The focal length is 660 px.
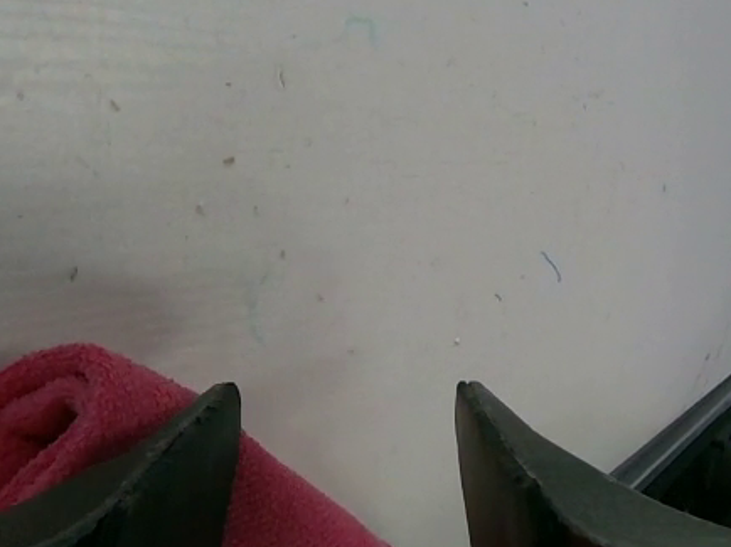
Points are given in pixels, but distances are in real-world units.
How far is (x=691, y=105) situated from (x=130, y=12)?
367mm

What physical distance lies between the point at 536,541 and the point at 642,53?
0.34 metres

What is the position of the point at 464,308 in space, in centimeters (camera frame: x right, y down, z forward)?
(3.9, 1.4, 25.9)

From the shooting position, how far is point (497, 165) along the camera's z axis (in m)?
0.27

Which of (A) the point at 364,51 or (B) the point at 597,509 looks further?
(A) the point at 364,51

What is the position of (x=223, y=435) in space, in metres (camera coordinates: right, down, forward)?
(-0.027, 0.031, 0.127)

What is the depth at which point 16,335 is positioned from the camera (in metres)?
0.14

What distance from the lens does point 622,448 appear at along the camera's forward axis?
0.39 m

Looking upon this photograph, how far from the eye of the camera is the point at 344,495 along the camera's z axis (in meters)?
0.22

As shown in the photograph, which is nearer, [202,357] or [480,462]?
[480,462]

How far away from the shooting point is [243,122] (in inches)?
7.06

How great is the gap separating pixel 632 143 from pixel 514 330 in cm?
14.1

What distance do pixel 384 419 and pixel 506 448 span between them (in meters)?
0.14

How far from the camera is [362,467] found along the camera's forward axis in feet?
0.74

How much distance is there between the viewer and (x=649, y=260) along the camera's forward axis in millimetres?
386

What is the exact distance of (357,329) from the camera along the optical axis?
0.22 m

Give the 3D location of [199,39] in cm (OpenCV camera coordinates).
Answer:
(-4.2, -5.9, 16.8)

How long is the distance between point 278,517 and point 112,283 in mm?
68

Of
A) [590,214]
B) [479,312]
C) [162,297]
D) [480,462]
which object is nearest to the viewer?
[480,462]

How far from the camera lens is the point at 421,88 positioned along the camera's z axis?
8.99 inches

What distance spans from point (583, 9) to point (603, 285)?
0.456 feet

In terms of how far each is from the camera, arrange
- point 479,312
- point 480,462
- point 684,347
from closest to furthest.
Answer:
point 480,462 < point 479,312 < point 684,347

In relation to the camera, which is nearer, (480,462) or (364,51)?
(480,462)
